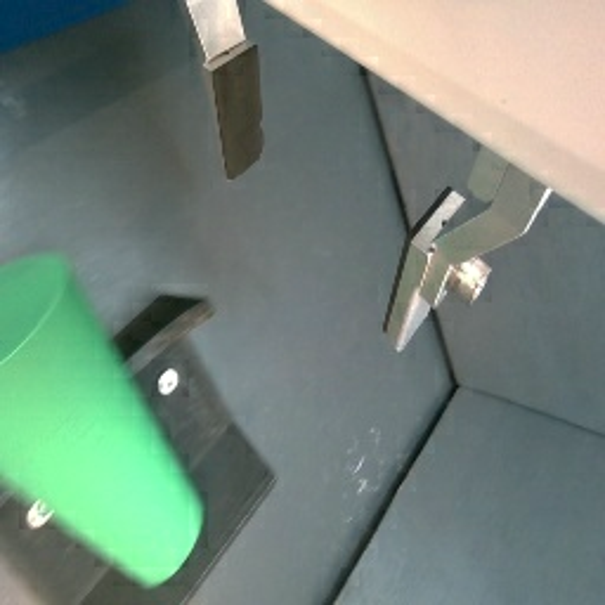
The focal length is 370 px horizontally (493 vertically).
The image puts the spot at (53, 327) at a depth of 9.7 centimetres.
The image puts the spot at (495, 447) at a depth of 35.7 centimetres.
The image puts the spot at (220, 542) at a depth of 20.8 centimetres.
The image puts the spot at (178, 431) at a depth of 22.3 centimetres.
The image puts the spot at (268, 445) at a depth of 26.6 centimetres.
